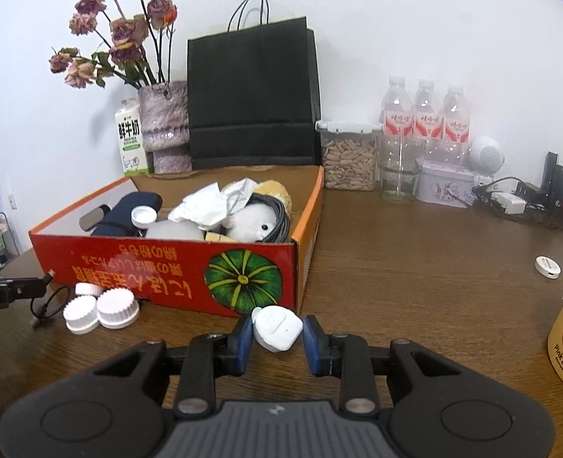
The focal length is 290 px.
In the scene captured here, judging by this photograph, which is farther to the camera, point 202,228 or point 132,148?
point 132,148

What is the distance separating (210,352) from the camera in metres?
0.08

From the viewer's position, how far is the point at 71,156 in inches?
31.42

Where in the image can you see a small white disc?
(547, 266)

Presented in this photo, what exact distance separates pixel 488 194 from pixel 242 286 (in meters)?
0.51

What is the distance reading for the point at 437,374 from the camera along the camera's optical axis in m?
0.07

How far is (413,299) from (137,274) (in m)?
0.24

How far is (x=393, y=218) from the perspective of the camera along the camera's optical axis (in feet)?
1.29

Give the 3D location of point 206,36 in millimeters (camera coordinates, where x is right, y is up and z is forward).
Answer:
(-145, 387, 459)

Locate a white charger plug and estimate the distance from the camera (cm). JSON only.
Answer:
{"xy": [277, 329], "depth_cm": 14.1}

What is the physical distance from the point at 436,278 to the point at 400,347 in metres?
0.21

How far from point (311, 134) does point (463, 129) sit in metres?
0.30

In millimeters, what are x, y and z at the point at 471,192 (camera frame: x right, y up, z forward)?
(336, 72, 421)

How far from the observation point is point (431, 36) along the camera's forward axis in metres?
0.43

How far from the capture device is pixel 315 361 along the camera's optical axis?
94 millimetres

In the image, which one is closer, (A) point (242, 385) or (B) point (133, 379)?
(B) point (133, 379)

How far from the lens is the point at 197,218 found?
27.6 centimetres

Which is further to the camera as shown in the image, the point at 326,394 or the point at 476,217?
the point at 476,217

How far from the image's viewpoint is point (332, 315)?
0.22 metres
